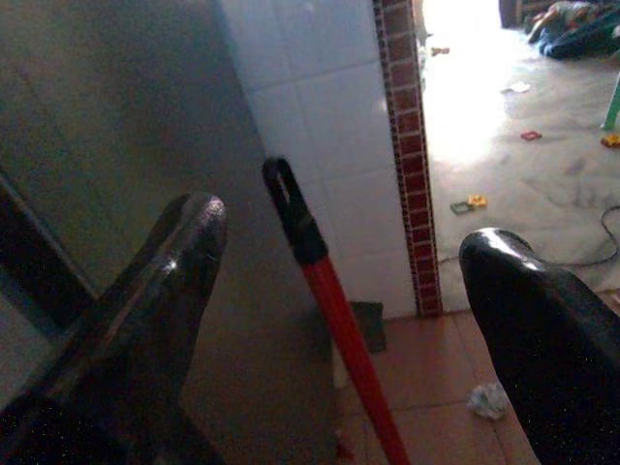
1. How far into the scene is the spot at (x=51, y=289), counting from the camera (inches)? Round it. Digits only.
10
2. i need the depth for the spot at (x=371, y=61)
In inches, please. Round it. Digits only.
30
3. Looking at this photo, is the spot at (x=178, y=232) or the spot at (x=392, y=90) farther from where the picture was taken?
spot at (x=392, y=90)
4. The spot at (x=46, y=129) is how far from the camera (inches)? Round it. Digits only.
10
5. How far is the spot at (x=445, y=374) from where the picture was taken (inches)? Round it. Digits only.
37
